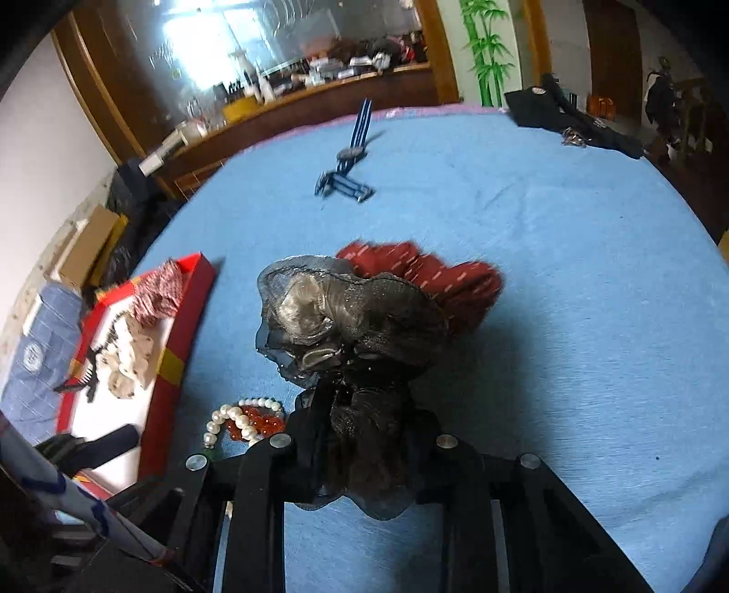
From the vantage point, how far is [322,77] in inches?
21.03

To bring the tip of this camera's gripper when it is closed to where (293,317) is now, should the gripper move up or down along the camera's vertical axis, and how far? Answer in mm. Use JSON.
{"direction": "up", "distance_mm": 36}

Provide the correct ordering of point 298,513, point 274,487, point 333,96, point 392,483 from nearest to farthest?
point 274,487 → point 392,483 → point 298,513 → point 333,96

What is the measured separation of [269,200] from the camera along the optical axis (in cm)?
34.5

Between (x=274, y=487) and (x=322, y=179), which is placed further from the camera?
(x=322, y=179)

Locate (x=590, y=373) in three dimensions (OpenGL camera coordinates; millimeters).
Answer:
(139, -35, -123)

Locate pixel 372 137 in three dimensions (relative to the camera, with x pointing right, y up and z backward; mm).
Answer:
(21, 291, -393)

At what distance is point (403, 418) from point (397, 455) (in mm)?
13

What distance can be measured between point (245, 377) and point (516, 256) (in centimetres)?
22.4

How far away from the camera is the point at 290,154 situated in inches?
17.23

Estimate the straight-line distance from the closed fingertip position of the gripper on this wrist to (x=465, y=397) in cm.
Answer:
6.0

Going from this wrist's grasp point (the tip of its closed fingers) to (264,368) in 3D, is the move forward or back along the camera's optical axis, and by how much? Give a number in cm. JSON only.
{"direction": "forward", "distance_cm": 6.2}

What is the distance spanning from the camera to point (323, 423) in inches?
3.48

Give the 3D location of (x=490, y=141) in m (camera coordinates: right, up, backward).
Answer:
(0.183, 0.242, -0.305)

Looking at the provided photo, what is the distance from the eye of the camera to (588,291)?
0.15 metres

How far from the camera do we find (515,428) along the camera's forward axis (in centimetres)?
12.5

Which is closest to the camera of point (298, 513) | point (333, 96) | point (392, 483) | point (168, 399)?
point (392, 483)

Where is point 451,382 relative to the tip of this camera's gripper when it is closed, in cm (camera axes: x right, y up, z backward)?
(5.1, -0.2, -2.2)

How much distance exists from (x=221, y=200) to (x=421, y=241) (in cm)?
37.2

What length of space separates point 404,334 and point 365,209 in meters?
0.21

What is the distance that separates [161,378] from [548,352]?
0.28m

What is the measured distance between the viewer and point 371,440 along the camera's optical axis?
0.09 metres

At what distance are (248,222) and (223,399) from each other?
23.4 centimetres

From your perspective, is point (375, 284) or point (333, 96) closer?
point (375, 284)

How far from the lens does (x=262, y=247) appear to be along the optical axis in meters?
0.28

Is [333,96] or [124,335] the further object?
[333,96]

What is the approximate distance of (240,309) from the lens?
9.24 inches
